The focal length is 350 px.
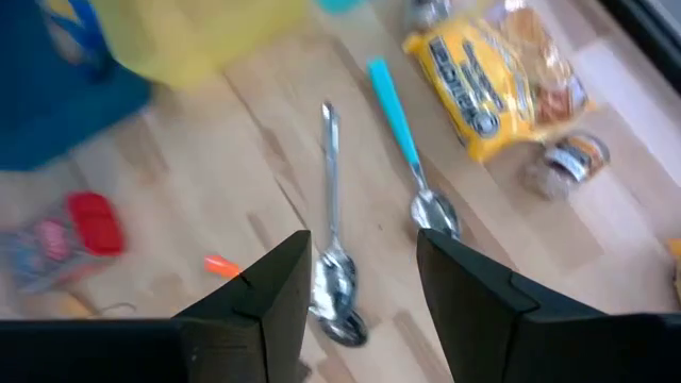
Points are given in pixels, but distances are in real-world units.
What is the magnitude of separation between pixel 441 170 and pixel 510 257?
101mm

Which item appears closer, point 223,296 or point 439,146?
point 223,296

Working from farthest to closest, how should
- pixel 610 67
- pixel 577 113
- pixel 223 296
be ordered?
pixel 610 67, pixel 577 113, pixel 223 296

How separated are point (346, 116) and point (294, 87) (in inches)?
2.46

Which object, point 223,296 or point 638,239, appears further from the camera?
point 638,239

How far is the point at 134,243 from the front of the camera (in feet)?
1.15

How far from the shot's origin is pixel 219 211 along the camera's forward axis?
0.35 m

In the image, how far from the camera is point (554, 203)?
316 mm

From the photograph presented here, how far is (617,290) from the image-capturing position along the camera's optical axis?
0.30 m

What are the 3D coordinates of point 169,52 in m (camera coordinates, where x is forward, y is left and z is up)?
(0.304, 0.150, 0.120)

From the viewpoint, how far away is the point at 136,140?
0.36 meters

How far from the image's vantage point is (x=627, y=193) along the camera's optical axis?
31.1cm

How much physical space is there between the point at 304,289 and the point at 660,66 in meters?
0.41

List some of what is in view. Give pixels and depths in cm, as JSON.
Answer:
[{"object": "yellow snack bag", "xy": [495, 79], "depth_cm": 29.4}, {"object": "silver spoon", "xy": [332, 230], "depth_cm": 33.1}, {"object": "teal-handled spoon", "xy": [410, 160], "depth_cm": 32.3}]

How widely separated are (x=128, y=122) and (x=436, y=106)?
323mm

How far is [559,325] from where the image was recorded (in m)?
0.05

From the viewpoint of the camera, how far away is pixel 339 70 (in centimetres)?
35.2

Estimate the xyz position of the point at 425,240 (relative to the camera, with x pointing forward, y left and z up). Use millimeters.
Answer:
(109, -27, -16)
